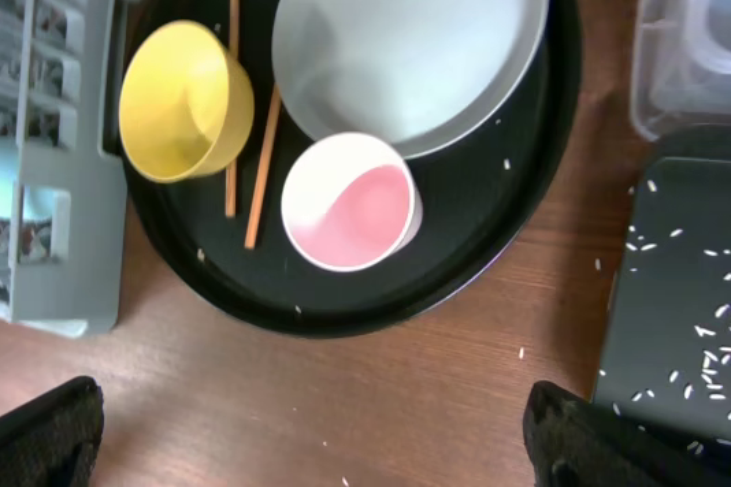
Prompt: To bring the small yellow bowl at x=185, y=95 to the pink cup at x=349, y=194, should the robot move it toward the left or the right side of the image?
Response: right

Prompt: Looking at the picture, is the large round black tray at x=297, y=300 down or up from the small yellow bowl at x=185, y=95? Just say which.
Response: down

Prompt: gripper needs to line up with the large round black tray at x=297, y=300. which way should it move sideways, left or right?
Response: left

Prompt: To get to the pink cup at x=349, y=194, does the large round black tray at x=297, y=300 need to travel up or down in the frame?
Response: up

